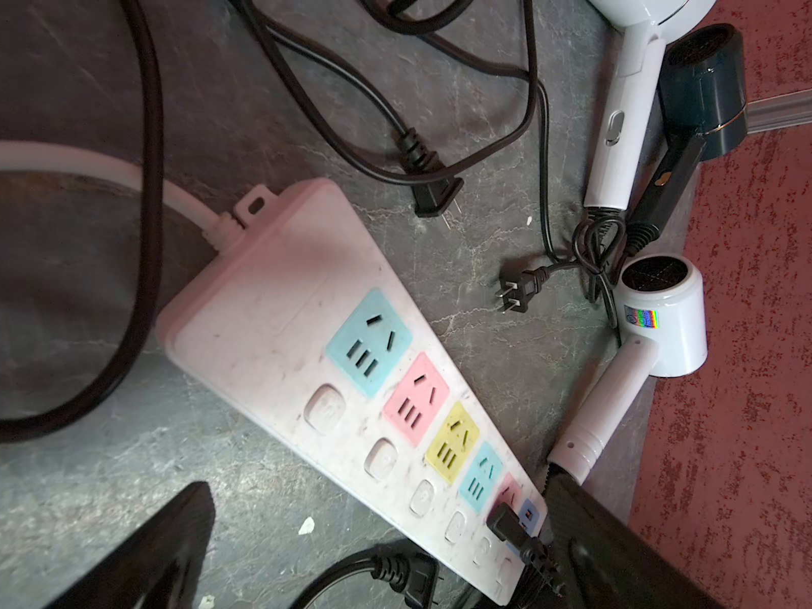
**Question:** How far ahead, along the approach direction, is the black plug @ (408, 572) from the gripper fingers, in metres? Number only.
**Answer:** 0.052

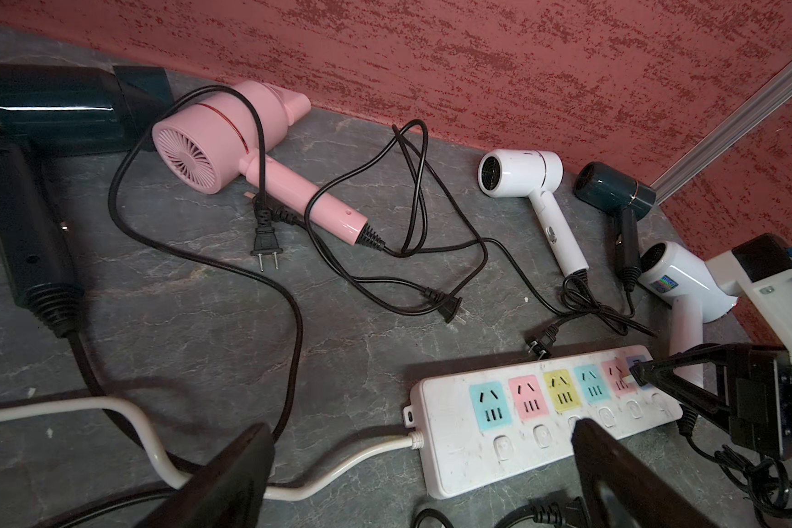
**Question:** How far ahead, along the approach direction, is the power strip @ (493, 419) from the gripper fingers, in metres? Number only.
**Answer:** 0.112

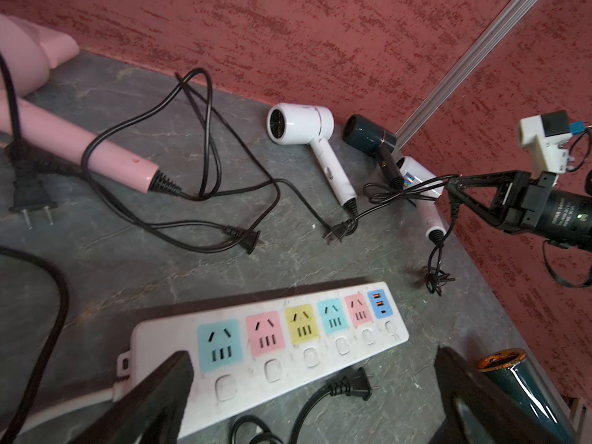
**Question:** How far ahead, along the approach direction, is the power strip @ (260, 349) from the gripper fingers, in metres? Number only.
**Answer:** 0.090

